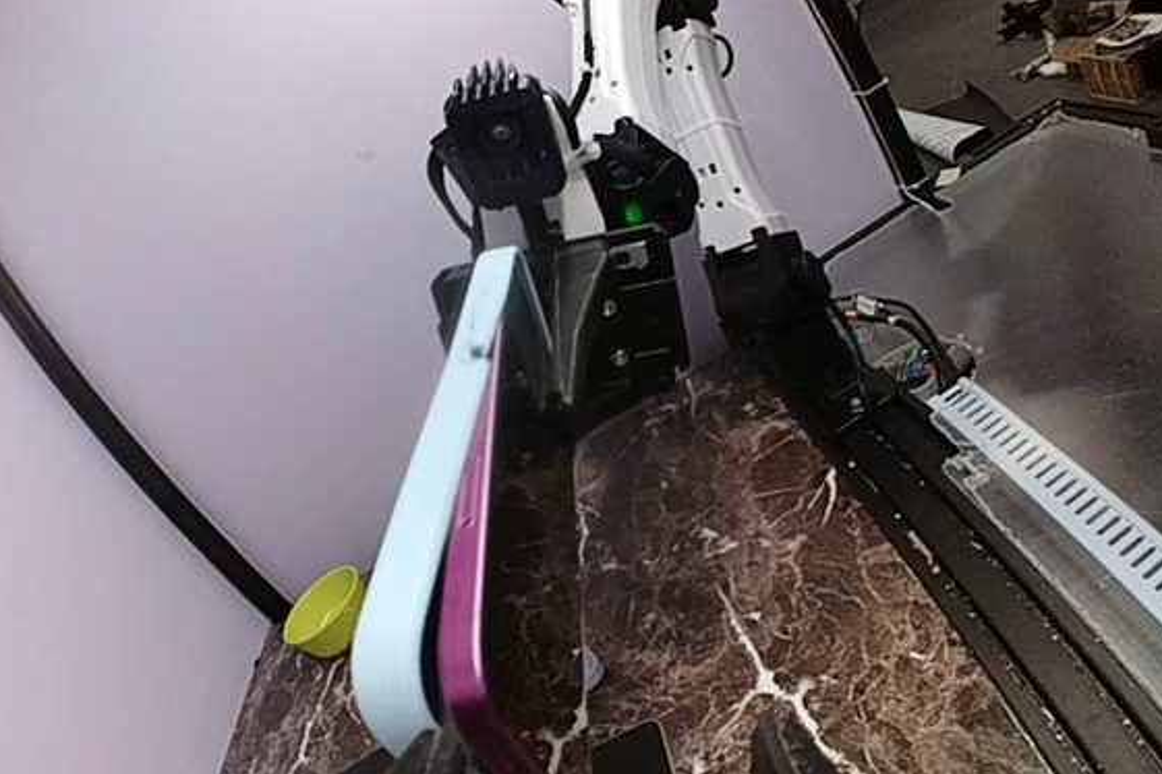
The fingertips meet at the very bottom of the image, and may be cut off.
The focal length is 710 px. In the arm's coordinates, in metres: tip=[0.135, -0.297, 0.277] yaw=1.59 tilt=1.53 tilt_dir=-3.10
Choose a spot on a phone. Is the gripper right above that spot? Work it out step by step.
Phone: pixel (487, 659)
Going straight down, the gripper lands: below the picture
Gap right in the picture ≈ -0.012 m
Gap up in the picture ≈ 0.012 m
Picture right, in the arm's axes = (cos(yaw), sin(yaw)) = (cos(1.59), sin(1.59)) = (-0.019, 1.000)
Picture up, in the arm's axes = (-sin(yaw), cos(yaw)) = (-1.000, -0.019)
Move = gap right × picture right + gap up × picture up = -0.012 × (-0.019, 1.000) + 0.012 × (-1.000, -0.019) = (-0.012, -0.012) m
New position = tip + move = (0.135, -0.297) + (-0.012, -0.012) = (0.123, -0.309) m
Distance to move = √((-0.012)² + (-0.012)²) = 0.017 m
Lined up (within 0.02 m)? 0.017 < 0.02, so yes
